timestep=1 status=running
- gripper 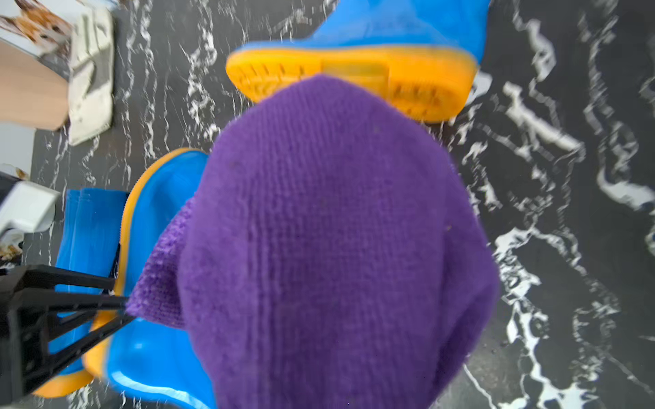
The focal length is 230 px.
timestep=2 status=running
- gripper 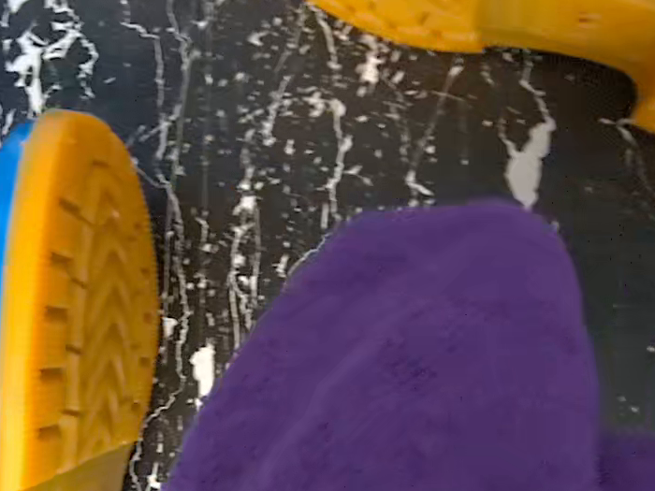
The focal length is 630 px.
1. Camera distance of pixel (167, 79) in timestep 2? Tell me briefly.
28.2 centimeters from the camera.
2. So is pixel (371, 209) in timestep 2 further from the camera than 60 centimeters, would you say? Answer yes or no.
No
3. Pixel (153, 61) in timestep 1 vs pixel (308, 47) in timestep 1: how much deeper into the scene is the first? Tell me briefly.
It's 20.4 centimeters farther away.
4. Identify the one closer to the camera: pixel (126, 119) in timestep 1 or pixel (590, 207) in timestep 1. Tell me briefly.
Pixel (590, 207) in timestep 1 is in front.
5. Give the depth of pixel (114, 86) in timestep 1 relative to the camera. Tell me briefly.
Roughly 43.4 centimeters from the viewpoint.
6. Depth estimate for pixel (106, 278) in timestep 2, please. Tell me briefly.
Looks like 20.1 centimeters.
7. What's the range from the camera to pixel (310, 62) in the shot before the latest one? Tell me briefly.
Around 19.5 centimeters.
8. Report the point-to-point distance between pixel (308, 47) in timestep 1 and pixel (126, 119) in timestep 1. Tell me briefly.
Looks like 39.6 centimeters.
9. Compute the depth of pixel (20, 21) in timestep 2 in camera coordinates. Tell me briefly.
31.0 centimeters.
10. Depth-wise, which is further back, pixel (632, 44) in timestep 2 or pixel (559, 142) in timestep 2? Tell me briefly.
Farther: pixel (559, 142) in timestep 2
